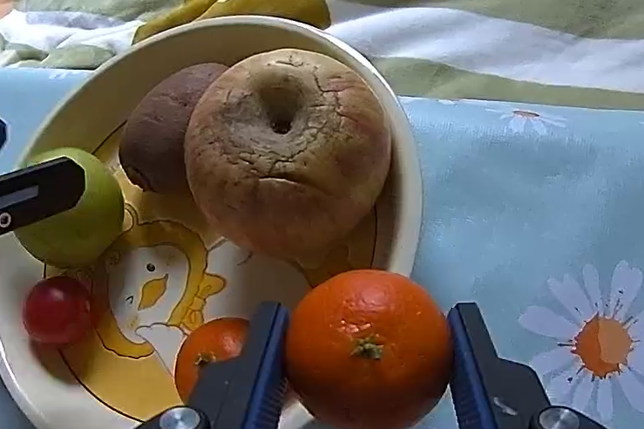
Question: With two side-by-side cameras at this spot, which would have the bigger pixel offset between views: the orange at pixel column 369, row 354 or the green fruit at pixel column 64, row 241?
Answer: The orange.

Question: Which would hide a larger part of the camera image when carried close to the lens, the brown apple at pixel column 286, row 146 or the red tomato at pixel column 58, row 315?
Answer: The brown apple.

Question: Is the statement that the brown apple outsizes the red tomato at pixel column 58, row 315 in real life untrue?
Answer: No.

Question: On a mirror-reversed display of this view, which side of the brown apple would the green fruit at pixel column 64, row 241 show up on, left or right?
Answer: Right.

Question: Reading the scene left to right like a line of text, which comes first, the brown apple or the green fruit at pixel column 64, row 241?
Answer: The green fruit.

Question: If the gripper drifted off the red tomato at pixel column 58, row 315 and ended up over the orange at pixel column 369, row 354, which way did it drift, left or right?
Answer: Right.

